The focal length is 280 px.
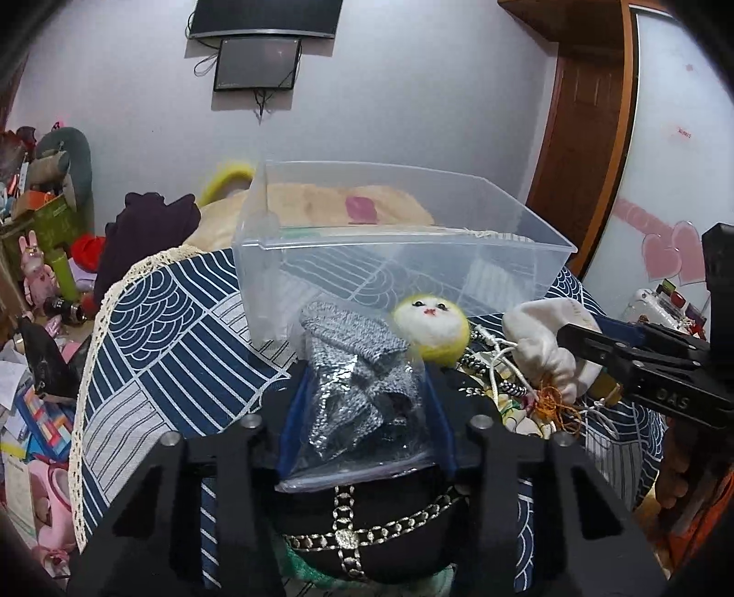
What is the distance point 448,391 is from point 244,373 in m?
0.122

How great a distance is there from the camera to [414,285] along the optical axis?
0.568 feet

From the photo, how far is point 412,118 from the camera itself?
140.6cm

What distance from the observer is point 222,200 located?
2.310 ft

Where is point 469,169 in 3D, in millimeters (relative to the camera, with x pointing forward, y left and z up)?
(1749, -712, 897)

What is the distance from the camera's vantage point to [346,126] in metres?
1.322

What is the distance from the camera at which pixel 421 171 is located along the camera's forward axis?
0.918 ft

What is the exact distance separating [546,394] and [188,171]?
1.604 metres

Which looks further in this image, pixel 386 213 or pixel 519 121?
pixel 519 121

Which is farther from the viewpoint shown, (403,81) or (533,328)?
(403,81)

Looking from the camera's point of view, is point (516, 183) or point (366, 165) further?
point (516, 183)

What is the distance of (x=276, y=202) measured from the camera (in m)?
0.261

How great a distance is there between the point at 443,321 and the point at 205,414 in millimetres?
145

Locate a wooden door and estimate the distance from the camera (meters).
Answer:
[578, 137], 1.390 meters

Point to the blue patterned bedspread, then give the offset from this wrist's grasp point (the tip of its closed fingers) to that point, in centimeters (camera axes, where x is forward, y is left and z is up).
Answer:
(174, 349), offset (2.5, 13.0, 0.0)

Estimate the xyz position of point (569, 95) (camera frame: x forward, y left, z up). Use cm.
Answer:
(131.6, -156.3, 155.8)

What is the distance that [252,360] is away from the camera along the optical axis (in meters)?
0.164

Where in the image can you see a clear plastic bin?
(403,257)

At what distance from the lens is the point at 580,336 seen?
137 millimetres

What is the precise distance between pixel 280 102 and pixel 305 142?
0.265 m

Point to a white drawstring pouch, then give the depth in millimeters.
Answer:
[546, 349], 143 millimeters
